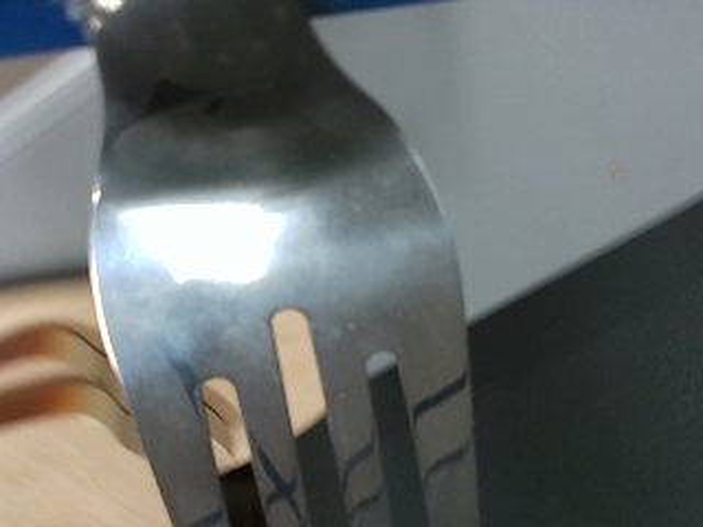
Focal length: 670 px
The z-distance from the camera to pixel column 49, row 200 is 192mm.
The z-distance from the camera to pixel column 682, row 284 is 410mm.
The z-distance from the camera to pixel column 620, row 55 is 208mm.
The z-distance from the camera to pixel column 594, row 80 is 212mm.
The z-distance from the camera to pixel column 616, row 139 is 233mm.
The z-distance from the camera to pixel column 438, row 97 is 201mm.
